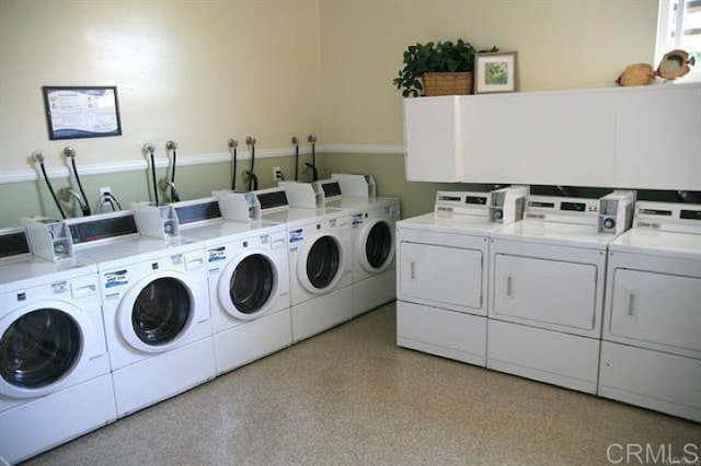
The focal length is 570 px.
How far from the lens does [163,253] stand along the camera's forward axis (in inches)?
125

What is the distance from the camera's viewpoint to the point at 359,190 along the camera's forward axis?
4.85 m

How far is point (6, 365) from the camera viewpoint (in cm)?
271

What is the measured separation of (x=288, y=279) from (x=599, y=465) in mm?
2164

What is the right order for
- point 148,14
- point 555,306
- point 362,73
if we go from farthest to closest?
point 362,73, point 148,14, point 555,306

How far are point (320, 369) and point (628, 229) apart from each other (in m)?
2.08

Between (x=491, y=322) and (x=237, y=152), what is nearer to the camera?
(x=491, y=322)

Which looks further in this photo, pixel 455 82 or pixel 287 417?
pixel 455 82

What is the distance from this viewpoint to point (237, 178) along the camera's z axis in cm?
457

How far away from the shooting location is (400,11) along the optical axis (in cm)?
455

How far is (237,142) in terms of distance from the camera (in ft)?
14.8

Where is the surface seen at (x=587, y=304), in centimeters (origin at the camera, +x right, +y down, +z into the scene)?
(131, 40, 314)

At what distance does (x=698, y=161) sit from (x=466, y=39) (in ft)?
6.03

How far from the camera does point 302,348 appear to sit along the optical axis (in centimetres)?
399

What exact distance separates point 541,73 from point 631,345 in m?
1.92

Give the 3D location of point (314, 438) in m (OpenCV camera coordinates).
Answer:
(-0.18, 1.05, 2.91)

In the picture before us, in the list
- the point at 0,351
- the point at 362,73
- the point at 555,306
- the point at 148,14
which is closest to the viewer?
the point at 0,351

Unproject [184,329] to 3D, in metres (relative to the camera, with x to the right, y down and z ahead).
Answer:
(-0.97, 0.56, 3.32)

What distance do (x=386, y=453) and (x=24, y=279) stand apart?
74.8 inches

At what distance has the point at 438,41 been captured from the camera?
4383mm

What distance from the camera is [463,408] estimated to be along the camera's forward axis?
314 centimetres

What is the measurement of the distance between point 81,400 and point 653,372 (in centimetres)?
296

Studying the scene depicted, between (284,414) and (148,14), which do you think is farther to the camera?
(148,14)
